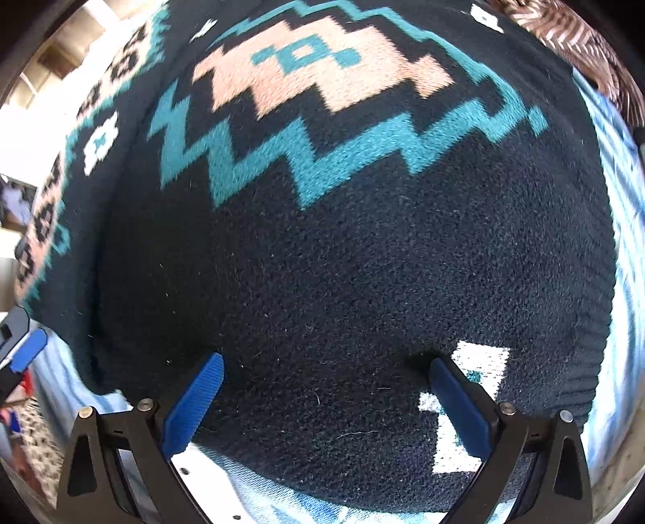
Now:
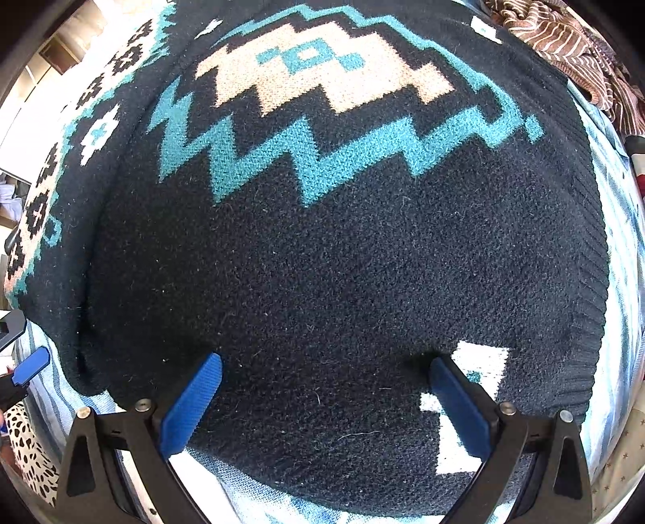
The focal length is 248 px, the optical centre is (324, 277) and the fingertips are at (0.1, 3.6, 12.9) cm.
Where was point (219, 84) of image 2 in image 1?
[216, 87]
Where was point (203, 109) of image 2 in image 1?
[200, 114]
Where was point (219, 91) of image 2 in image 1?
[216, 94]
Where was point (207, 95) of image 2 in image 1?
[204, 99]
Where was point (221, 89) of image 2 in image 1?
[217, 92]
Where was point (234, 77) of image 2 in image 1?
[230, 80]
